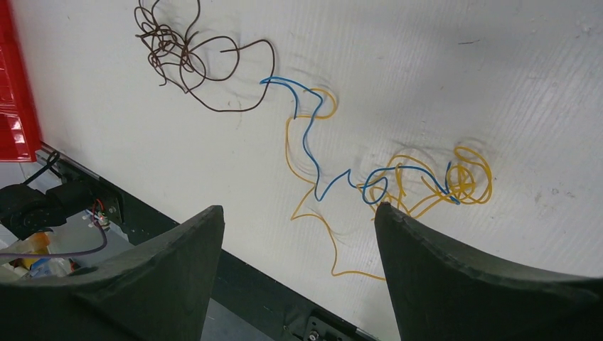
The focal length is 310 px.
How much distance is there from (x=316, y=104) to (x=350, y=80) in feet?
0.138

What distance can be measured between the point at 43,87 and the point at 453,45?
2.219 feet

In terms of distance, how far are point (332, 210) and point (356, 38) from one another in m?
0.178

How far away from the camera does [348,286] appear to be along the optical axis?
37.6 cm

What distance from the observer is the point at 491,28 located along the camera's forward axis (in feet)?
0.709

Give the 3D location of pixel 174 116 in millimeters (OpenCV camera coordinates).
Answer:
(-172, -77, 413)

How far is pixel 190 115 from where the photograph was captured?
1.307 ft

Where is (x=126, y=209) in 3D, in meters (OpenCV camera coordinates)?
(-0.333, 0.070, 0.580)

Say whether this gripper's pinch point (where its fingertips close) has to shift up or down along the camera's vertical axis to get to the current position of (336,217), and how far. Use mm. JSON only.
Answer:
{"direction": "down", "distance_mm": 31}

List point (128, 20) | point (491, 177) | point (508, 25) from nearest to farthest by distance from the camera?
point (508, 25) < point (491, 177) < point (128, 20)

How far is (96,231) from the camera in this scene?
2.248ft

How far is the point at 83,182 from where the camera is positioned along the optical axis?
1.971ft

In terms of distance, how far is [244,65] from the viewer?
0.328 metres

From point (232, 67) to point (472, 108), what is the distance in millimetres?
240

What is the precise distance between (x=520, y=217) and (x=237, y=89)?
11.83 inches

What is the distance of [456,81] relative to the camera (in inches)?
9.41

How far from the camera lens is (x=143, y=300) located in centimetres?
7.3

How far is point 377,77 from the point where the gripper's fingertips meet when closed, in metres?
0.169

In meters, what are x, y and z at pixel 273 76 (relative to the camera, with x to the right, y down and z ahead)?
(-0.029, -0.100, 0.316)

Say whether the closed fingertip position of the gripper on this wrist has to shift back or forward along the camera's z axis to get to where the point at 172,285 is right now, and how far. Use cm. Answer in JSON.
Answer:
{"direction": "back", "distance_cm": 5.9}

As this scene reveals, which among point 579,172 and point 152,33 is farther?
point 152,33

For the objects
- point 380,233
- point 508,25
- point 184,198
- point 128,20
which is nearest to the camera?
point 380,233

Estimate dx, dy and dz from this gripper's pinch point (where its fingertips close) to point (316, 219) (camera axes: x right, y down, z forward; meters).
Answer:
(0.019, 0.036, 0.211)

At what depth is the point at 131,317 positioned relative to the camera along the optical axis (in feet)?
0.225

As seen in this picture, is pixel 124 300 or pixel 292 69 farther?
pixel 292 69

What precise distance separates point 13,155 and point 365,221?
2.383 feet
